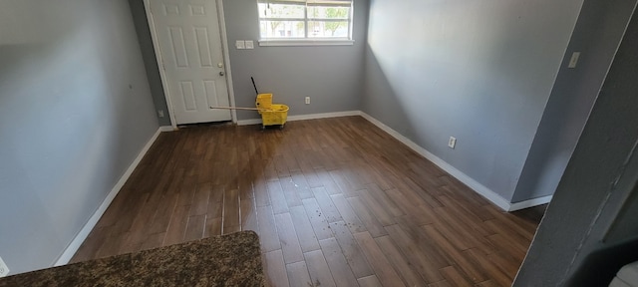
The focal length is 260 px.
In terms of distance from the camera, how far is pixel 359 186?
2588 mm

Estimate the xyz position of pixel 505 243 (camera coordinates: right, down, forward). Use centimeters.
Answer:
(134, 72, 189)

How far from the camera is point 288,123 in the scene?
4.38m

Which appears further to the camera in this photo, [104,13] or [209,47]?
[209,47]

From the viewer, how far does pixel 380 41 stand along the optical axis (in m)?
3.95

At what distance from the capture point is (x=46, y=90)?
1751 mm

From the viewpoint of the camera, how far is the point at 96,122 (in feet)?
7.54

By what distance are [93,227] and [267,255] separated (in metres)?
1.41

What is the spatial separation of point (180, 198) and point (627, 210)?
265 centimetres

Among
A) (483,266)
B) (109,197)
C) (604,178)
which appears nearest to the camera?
(604,178)

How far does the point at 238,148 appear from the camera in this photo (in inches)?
134

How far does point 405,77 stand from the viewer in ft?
11.3

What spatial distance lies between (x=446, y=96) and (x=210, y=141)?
300 centimetres

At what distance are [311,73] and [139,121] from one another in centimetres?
250

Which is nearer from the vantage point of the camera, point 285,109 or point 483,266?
point 483,266

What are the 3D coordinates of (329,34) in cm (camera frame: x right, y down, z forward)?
(17, -176, 425)

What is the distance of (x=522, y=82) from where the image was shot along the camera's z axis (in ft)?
6.62

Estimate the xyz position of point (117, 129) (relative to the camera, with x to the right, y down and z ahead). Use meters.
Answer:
(-2.04, -0.15, 2.67)

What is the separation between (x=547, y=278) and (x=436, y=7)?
2.82m

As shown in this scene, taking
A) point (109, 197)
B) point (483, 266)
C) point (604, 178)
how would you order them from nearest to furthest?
point (604, 178) < point (483, 266) < point (109, 197)

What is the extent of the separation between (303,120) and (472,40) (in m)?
2.74

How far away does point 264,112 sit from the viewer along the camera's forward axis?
3.94 meters

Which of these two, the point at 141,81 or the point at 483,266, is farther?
the point at 141,81
